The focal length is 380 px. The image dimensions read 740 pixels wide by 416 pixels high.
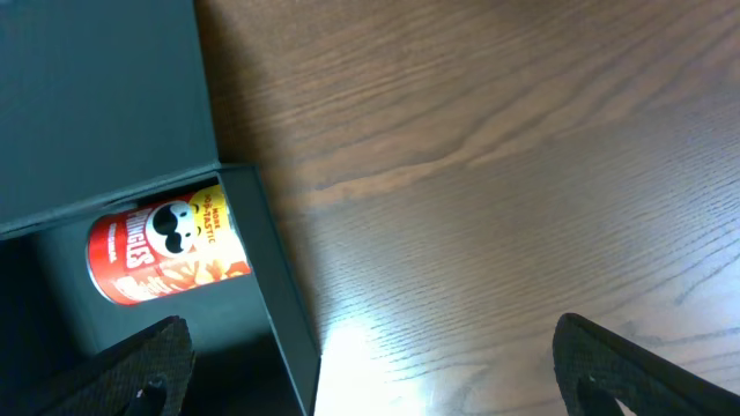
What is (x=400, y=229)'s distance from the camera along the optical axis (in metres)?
0.316

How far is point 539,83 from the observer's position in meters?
0.303

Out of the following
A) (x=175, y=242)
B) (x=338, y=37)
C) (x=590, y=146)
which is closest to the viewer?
(x=175, y=242)

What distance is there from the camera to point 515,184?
314mm

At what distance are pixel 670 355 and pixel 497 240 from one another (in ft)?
0.661

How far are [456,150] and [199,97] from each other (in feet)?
0.638

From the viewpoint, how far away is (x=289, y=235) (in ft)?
1.027

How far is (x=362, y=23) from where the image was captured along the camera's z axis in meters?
0.291

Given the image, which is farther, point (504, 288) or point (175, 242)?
point (504, 288)

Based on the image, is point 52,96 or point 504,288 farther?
point 504,288

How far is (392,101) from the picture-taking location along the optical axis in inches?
11.83

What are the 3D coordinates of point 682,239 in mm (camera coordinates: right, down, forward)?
(279, 29, 327)

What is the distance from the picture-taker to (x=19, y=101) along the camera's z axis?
0.246 metres

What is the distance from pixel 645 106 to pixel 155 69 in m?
0.376

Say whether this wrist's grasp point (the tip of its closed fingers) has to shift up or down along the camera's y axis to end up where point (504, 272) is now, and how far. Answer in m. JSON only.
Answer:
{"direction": "down", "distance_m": 0.022}

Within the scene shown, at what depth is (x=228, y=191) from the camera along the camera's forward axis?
0.232 m

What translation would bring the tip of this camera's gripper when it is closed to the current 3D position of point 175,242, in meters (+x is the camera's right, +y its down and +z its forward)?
(-0.123, -0.012, 0.145)

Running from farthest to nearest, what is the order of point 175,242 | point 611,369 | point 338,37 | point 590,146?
point 590,146 > point 338,37 > point 175,242 > point 611,369

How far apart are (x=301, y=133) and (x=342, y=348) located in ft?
0.619

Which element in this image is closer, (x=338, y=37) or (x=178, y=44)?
(x=178, y=44)

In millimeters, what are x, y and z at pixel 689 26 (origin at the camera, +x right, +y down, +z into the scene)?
(261, -146, 301)

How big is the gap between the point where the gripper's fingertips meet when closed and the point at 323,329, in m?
0.246

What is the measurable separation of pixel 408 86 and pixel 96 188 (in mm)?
227

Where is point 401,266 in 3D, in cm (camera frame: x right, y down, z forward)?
(3.0, 5.1, 32.1)

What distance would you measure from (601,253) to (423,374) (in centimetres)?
19.0

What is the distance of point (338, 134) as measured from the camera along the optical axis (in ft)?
0.993

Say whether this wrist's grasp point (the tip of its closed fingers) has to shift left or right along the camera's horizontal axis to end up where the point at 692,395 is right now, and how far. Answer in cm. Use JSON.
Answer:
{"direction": "right", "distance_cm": 5.0}
